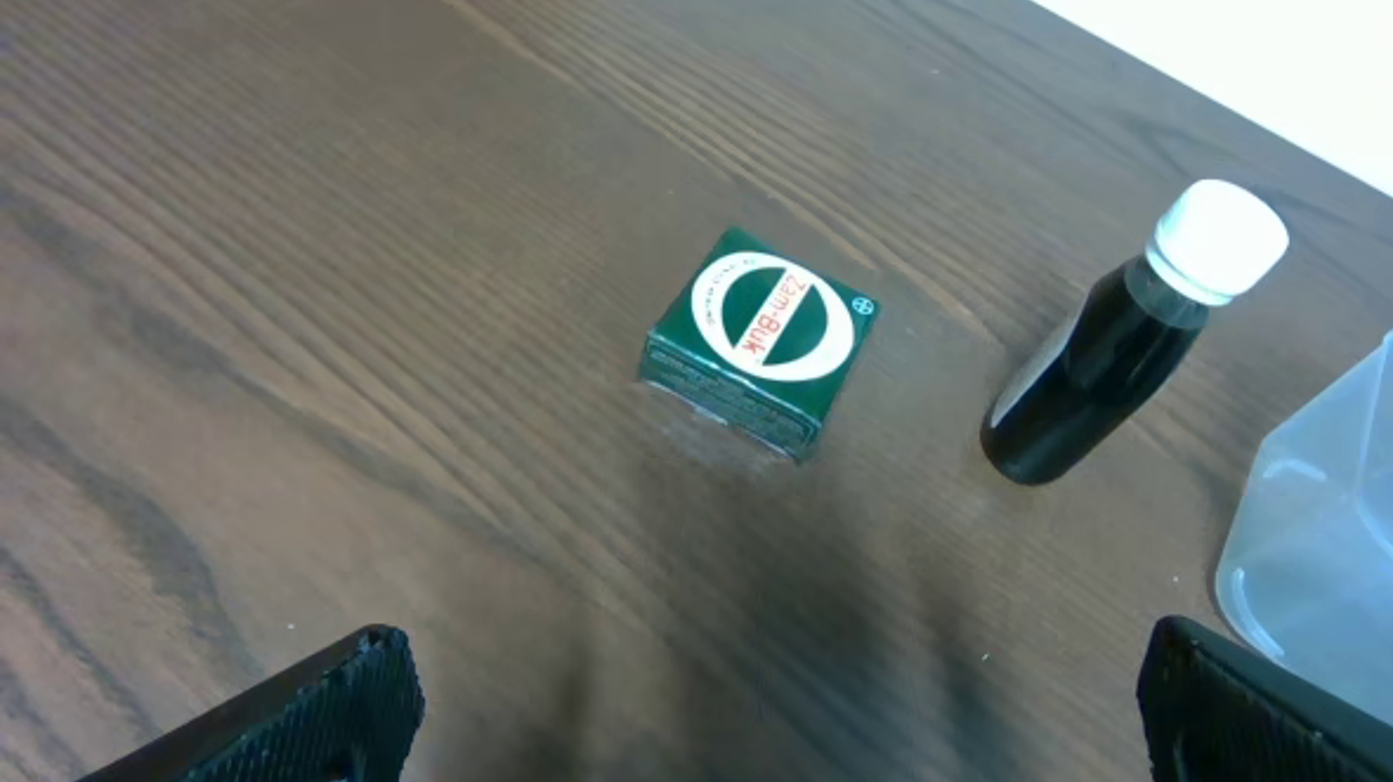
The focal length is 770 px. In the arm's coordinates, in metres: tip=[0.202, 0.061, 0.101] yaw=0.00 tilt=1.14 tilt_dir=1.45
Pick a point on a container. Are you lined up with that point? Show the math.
Container: at (1365, 554)
Spot straight below the gripper: below the image
Error right in the image ≈ 0.195 m
Error up in the image ≈ 0.068 m
Image right, in the arm's axes = (cos(yaw), sin(yaw)) = (cos(0.00), sin(0.00)) = (1.000, 0.000)
Image up, in the arm's axes = (-sin(yaw), cos(yaw)) = (0.000, 1.000)
Move = error right · image right + error up · image up = 0.195 · (1.000, 0.000) + 0.068 · (0.000, 1.000) = (0.195, 0.068) m
New position = tip + move = (0.202, 0.061) + (0.195, 0.068) = (0.397, 0.129) m
Length of the move = √(0.195² + 0.068²) = 0.207 m
Lined up (within 0.02 m)? 0.207 ≥ 0.02, so no
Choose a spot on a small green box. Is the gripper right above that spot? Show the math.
Small green box: at (759, 334)
Spot straight below the gripper: below the image
Error right in the image ≈ 0.023 m
Error up in the image ≈ 0.138 m
Image right, in the arm's axes = (cos(yaw), sin(yaw)) = (cos(0.00), sin(0.00)) = (1.000, 0.000)
Image up, in the arm's axes = (-sin(yaw), cos(yaw)) = (0.000, 1.000)
Move = error right · image right + error up · image up = 0.023 · (1.000, 0.000) + 0.138 · (0.000, 1.000) = (0.023, 0.138) m
New position = tip + move = (0.202, 0.061) + (0.023, 0.138) = (0.225, 0.199) m
Length of the move = √(0.023² + 0.138²) = 0.140 m
Lined up (within 0.02 m)? 0.140 ≥ 0.02, so no
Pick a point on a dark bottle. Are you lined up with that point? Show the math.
Dark bottle: at (1103, 360)
Spot straight below the gripper: below the image
Error right in the image ≈ 0.122 m
Error up in the image ≈ 0.121 m
Image right, in the arm's axes = (cos(yaw), sin(yaw)) = (cos(0.00), sin(0.00)) = (1.000, 0.000)
Image up, in the arm's axes = (-sin(yaw), cos(yaw)) = (0.000, 1.000)
Move = error right · image right + error up · image up = 0.122 · (1.000, 0.000) + 0.121 · (0.000, 1.000) = (0.122, 0.121) m
New position = tip + move = (0.202, 0.061) + (0.122, 0.121) = (0.324, 0.182) m
Length of the move = √(0.122² + 0.121²) = 0.172 m
Lined up (within 0.02 m)? 0.172 ≥ 0.02, so no
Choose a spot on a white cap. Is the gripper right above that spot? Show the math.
White cap: at (1219, 239)
Spot straight below the gripper: below the image
Error right in the image ≈ 0.127 m
Error up in the image ≈ 0.126 m
Image right, in the arm's axes = (cos(yaw), sin(yaw)) = (cos(0.00), sin(0.00)) = (1.000, 0.000)
Image up, in the arm's axes = (-sin(yaw), cos(yaw)) = (0.000, 1.000)
Move = error right · image right + error up · image up = 0.127 · (1.000, 0.000) + 0.126 · (0.000, 1.000) = (0.127, 0.126) m
New position = tip + move = (0.202, 0.061) + (0.127, 0.126) = (0.329, 0.187) m
Length of the move = √(0.127² + 0.126²) = 0.179 m
Lined up (within 0.02 m)? 0.179 ≥ 0.02, so no
